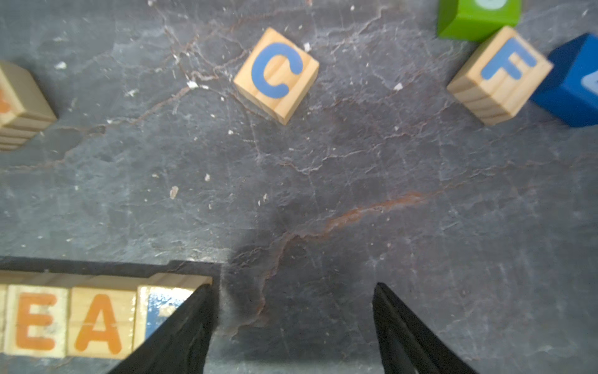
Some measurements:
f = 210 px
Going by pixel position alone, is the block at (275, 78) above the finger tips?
yes
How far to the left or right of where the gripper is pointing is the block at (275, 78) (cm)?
left: 1.0
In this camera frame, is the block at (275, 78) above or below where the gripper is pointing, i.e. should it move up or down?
up
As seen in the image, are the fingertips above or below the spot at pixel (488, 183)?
below
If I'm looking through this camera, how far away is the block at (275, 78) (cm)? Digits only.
10.0
